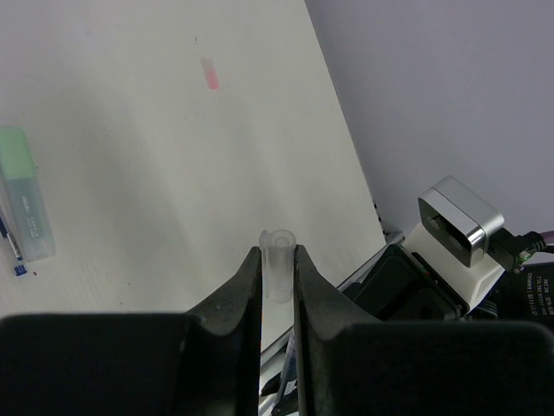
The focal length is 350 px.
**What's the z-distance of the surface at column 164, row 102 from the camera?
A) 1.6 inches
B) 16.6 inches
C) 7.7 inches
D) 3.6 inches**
B)

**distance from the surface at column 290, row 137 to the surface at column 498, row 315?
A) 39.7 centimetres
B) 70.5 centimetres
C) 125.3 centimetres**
A)

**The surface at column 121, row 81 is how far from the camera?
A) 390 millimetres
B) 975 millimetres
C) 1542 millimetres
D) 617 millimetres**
A)

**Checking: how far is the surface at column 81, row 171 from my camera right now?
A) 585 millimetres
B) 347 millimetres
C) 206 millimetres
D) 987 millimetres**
B)

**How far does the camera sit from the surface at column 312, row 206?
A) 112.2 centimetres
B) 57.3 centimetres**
B)

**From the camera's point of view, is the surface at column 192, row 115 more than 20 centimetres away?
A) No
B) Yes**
B)

